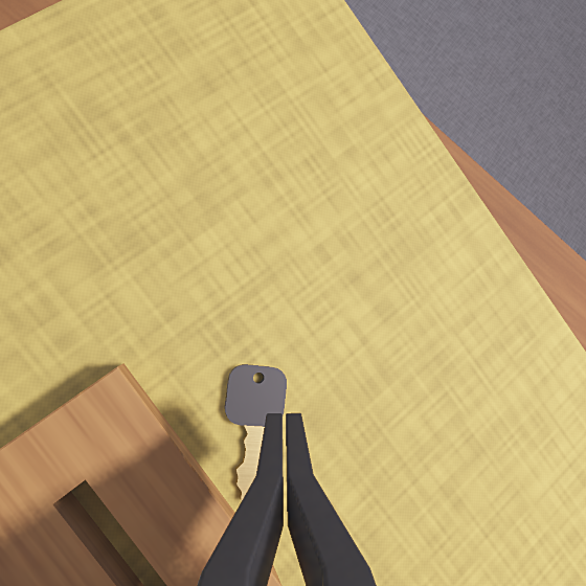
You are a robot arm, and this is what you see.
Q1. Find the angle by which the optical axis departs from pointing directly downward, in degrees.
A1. Approximately 15 deg

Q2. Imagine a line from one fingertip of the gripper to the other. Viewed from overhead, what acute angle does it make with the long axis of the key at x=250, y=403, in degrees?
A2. Approximately 83 deg

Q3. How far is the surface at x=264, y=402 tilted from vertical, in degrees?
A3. Approximately 90 deg

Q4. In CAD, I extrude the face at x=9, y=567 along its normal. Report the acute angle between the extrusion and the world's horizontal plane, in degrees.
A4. Approximately 90 deg

